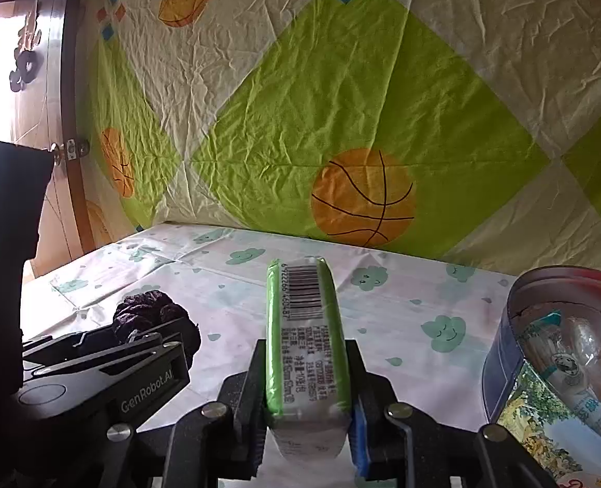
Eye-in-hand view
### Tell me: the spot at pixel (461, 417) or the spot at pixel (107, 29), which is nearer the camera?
spot at pixel (461, 417)

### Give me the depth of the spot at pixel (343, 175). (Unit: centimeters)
41.6

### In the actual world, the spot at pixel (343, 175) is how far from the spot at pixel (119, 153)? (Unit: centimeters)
51.7

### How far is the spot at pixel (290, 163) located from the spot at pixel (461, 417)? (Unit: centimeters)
37.8

